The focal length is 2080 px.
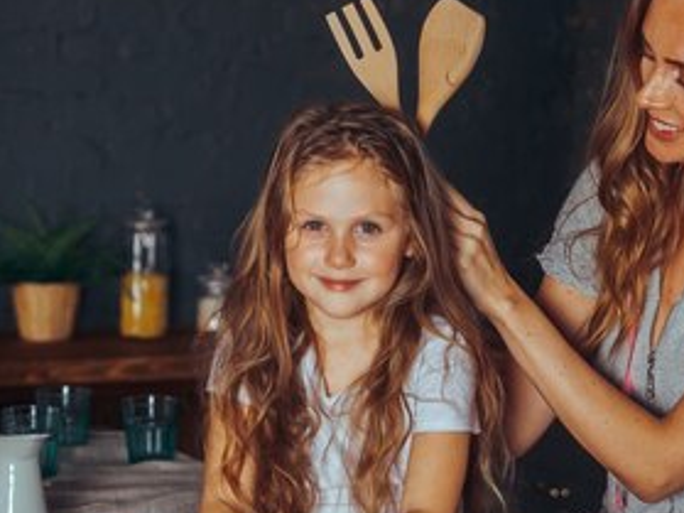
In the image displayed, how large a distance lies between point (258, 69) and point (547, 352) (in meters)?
3.20

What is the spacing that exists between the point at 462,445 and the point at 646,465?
0.64 feet

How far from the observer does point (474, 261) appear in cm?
224

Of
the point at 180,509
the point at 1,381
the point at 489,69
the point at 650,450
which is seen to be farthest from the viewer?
the point at 489,69

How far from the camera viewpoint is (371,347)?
2249 millimetres

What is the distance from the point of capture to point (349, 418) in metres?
2.22

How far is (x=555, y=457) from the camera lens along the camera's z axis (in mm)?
4789

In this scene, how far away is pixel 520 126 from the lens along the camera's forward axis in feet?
18.5

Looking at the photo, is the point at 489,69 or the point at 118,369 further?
the point at 489,69

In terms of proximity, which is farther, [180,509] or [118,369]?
[118,369]

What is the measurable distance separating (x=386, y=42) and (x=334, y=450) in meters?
0.44

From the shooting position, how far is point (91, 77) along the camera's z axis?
16.7 feet

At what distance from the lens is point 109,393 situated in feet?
15.5

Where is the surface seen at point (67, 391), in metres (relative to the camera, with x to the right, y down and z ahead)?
(-0.41, 0.20, 3.14)

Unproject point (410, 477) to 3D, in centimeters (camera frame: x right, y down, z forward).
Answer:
(7, 23, 219)

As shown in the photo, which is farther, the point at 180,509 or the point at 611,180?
the point at 180,509

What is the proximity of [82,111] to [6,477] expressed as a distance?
2.68m

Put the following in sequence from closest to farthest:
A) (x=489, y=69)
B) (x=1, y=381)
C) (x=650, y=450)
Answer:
(x=650, y=450), (x=1, y=381), (x=489, y=69)

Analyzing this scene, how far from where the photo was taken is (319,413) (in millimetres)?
2235

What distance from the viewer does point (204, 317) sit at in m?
5.00

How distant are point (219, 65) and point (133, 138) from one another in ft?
0.96

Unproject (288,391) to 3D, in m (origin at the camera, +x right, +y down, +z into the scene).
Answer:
(-0.06, 0.14, 2.23)

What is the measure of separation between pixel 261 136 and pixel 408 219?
3.12 metres
